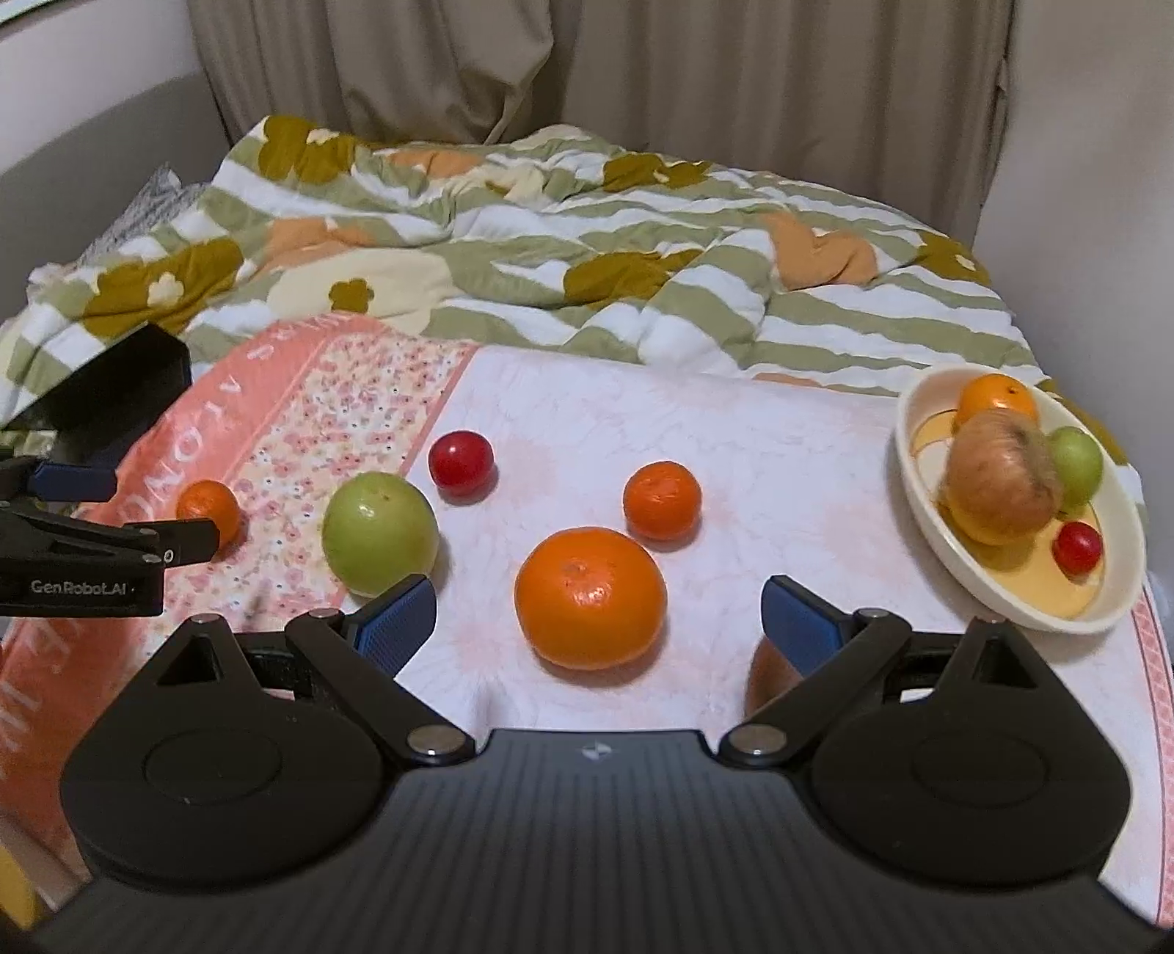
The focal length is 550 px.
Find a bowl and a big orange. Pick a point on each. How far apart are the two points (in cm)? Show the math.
Bowl: at (935, 392), depth ~ 30.0 cm
Big orange: at (588, 591), depth ~ 19.3 cm
Difference across the image ~ 23.8 cm
Depth difference = 30.0 - 19.3 = 10.7 cm
Total distance = sqrt(difference across the image**2 + depth difference**2) = sqrt(23.8**2 + 10.7**2) = 26.1 cm
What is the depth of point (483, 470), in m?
0.27
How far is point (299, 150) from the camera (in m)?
0.85
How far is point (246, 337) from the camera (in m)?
0.67
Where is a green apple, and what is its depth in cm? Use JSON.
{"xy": [381, 534], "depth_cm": 20.5}
